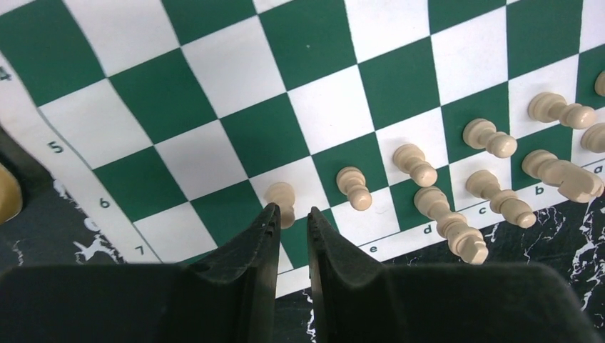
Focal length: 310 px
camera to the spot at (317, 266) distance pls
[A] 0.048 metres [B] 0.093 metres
[B] 0.093 metres
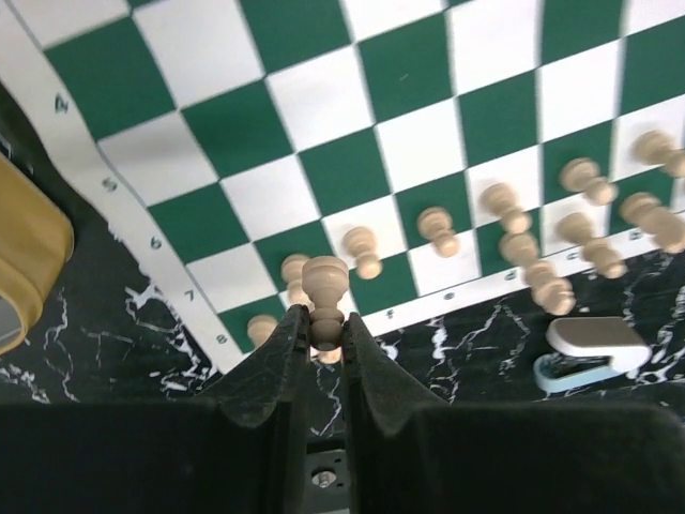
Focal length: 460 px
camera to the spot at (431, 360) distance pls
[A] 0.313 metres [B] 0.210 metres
[A] 0.313 metres
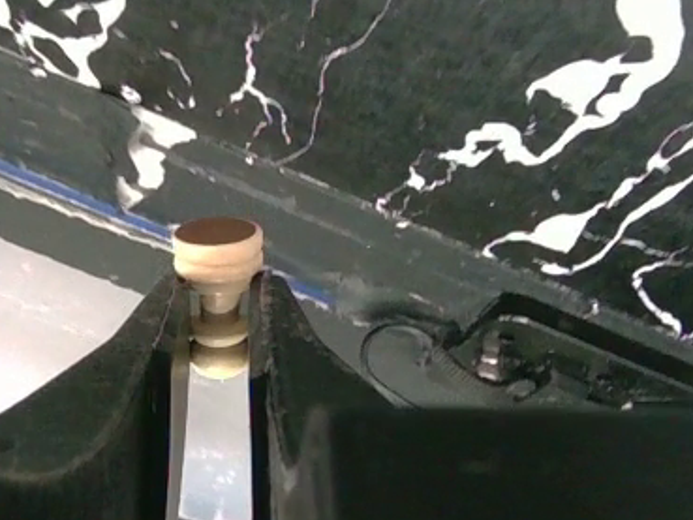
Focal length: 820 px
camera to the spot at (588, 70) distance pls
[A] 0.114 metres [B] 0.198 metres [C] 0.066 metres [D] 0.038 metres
[B] 0.198 metres
